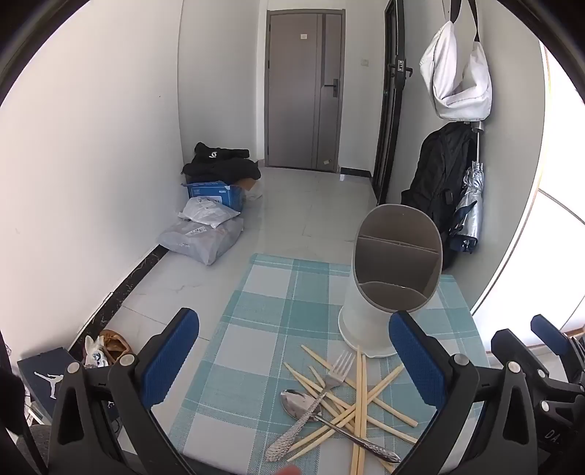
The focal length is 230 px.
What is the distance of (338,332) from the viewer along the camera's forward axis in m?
0.310

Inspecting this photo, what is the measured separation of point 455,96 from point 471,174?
19.1cm

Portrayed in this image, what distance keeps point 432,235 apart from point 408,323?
0.200 metres

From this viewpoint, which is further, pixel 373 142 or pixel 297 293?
pixel 373 142

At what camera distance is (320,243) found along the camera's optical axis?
1.251 metres

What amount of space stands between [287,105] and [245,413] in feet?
8.422

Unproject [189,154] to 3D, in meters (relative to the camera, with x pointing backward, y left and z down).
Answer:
(-1.227, 0.647, -0.603)

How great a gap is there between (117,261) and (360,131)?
2.380m

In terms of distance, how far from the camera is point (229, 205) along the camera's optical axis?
1.307 metres

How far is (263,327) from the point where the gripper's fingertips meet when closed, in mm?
203

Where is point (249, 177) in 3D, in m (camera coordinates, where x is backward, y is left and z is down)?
(-1.419, 0.277, -0.476)

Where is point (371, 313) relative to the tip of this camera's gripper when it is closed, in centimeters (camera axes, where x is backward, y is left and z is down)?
(-9.9, -8.7, 3.5)

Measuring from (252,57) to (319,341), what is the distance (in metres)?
2.503

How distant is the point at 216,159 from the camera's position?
1178 mm

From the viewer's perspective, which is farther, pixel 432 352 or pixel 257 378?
pixel 257 378

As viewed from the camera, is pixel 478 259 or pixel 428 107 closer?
pixel 478 259

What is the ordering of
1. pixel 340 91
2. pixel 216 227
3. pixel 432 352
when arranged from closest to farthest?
pixel 432 352
pixel 216 227
pixel 340 91

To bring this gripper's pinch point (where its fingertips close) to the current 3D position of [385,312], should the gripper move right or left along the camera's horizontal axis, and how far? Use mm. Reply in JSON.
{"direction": "right", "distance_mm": 99}

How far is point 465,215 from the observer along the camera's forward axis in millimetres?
402

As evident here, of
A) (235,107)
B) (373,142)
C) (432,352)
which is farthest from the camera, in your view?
(373,142)

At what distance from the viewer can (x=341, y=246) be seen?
123.3 cm

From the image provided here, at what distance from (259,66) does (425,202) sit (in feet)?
7.745

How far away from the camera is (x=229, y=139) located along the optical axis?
1.705 metres

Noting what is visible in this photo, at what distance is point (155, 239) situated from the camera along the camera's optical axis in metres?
1.038

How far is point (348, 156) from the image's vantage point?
2.291 meters

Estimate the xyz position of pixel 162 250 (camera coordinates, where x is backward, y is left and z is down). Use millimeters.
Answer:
(-1086, 701, 2)

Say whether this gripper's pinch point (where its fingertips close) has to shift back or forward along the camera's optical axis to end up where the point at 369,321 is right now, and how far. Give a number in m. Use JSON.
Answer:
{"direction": "forward", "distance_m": 0.106}
